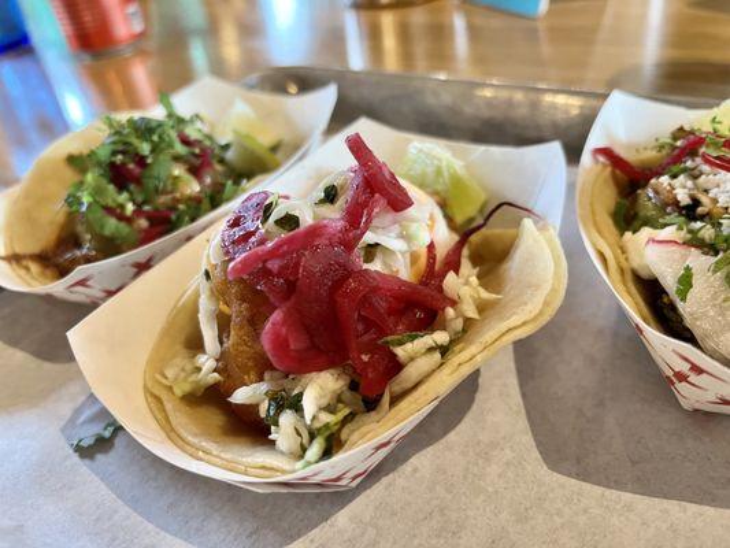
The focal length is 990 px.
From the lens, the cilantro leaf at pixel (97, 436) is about 0.288 m away.
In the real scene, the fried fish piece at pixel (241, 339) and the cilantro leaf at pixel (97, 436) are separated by 0.060 m, point to point.
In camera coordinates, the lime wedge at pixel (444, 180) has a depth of 0.318 m.
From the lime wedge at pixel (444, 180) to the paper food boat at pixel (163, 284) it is 0.094 m.
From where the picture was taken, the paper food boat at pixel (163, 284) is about 0.297 m away.
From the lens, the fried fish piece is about 0.262 m away.
